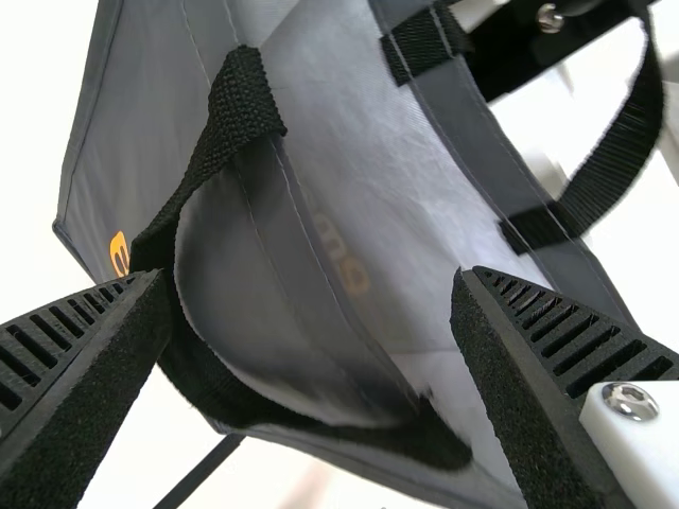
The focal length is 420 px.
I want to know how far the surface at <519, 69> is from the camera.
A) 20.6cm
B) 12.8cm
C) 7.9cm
A
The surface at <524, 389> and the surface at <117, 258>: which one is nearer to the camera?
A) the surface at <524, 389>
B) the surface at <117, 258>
A
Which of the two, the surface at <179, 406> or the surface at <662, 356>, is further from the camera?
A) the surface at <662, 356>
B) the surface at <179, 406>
B
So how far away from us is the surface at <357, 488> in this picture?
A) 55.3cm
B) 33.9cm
A
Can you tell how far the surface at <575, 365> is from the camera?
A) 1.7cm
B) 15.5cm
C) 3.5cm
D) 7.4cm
D
